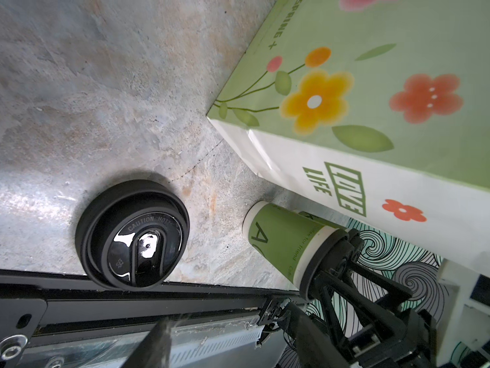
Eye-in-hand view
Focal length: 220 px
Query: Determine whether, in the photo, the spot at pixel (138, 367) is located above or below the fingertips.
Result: Below.
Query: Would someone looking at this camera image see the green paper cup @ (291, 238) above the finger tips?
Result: Yes.
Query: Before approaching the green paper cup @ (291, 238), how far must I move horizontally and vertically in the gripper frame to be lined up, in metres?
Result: Right by 0.064m; down by 0.064m.
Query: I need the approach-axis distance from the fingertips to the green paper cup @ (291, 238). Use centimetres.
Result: 14.7cm.
